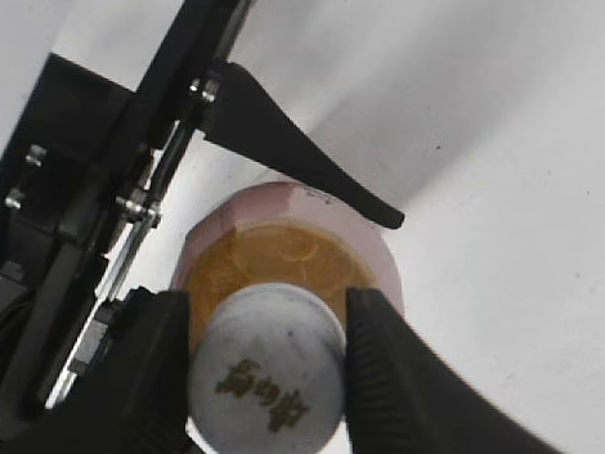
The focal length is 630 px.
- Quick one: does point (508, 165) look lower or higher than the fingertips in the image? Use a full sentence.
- Point (508, 165) is higher in the image.
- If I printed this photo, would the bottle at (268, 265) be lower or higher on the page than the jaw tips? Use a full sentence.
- The bottle at (268, 265) is higher in the photo.
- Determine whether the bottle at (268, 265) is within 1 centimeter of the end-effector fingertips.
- Nope.
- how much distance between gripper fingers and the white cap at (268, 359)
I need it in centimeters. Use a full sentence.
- Measured from the fingertips, the white cap at (268, 359) is 1.4 centimeters away.
